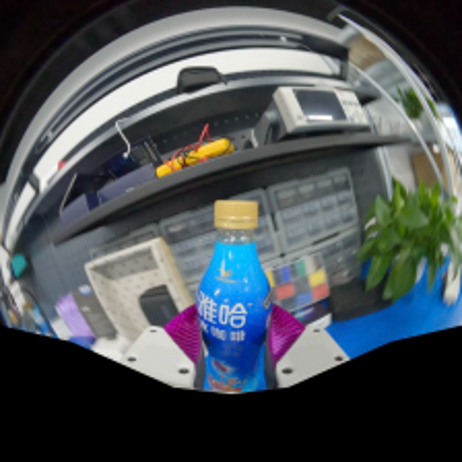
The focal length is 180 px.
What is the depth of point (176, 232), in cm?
44.6
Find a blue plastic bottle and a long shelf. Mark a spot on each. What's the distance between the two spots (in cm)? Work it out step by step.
Blue plastic bottle: at (232, 310), depth: about 9.5 cm
Long shelf: at (227, 166), depth: about 29.4 cm
Gap in the image plane: about 15.5 cm
Depth gap = 29.4 - 9.5 = 19.9 cm
Distance = sqrt(gap in the image plane^2 + depth gap^2) = sqrt(15.5^2 + 19.9^2) = 25.2 cm
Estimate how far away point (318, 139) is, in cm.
28.6
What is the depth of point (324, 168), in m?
0.60
